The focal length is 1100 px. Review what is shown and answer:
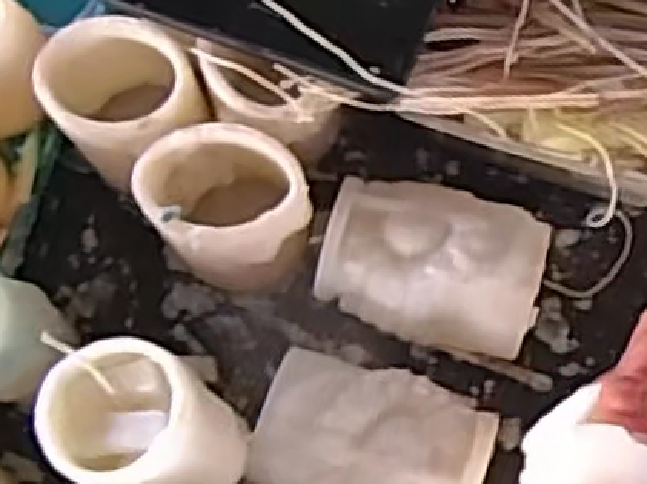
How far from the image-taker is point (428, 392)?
0.50m

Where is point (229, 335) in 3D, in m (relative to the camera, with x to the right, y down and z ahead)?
(-0.048, 0.048, 0.570)

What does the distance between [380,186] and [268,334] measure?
9.8cm

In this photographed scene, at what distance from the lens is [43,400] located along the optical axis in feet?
1.51

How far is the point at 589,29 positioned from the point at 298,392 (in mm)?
225

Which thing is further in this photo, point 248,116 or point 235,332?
point 235,332

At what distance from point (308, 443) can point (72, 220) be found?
18.6cm

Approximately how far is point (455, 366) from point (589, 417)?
11.4 centimetres

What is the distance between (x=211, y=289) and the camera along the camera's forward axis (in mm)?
574

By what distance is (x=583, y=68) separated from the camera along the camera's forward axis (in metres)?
0.53

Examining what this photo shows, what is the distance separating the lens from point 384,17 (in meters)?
0.51

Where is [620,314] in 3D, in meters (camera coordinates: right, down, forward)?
(0.152, 0.037, 0.563)

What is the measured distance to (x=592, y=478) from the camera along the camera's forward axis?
1.448 ft

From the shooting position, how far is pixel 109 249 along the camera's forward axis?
58.6cm

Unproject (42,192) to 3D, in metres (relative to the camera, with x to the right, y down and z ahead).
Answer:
(-0.148, -0.026, 0.589)

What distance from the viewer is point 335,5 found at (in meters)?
0.52

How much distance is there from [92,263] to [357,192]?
150 millimetres

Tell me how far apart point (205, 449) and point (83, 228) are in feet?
0.57

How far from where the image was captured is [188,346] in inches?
22.49

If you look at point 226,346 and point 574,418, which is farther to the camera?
point 226,346

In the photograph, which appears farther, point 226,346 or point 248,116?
point 226,346

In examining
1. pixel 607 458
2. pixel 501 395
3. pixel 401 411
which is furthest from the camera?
pixel 501 395

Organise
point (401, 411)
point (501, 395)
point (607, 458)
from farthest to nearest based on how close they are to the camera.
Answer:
point (501, 395)
point (401, 411)
point (607, 458)
